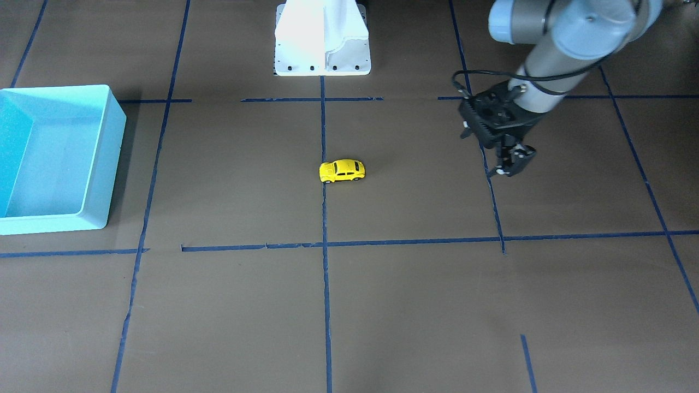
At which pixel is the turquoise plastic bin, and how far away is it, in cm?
(61, 148), 89.6 cm
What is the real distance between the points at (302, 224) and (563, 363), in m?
0.607
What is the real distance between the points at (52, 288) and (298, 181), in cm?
55.3
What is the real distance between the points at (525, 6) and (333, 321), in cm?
65.0
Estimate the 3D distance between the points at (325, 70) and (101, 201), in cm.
62.0
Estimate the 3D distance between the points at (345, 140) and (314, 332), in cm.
46.2
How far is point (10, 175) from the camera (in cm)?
85.0
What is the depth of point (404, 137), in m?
0.960
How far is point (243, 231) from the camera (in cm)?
84.0
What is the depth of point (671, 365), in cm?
76.1
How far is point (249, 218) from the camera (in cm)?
84.8
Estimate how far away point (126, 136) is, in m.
0.917
